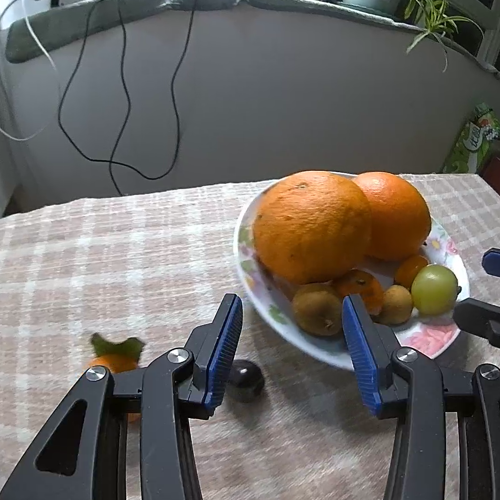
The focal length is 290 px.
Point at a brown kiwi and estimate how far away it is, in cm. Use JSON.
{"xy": [317, 308], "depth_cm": 14.0}
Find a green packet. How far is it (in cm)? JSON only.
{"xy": [477, 142], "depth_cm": 71.3}
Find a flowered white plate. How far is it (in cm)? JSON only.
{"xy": [431, 340], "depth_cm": 15.4}
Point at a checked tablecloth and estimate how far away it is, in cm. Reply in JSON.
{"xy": [65, 272], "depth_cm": 16.6}
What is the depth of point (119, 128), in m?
0.409
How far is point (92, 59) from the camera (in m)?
0.308
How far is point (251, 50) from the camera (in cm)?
42.3
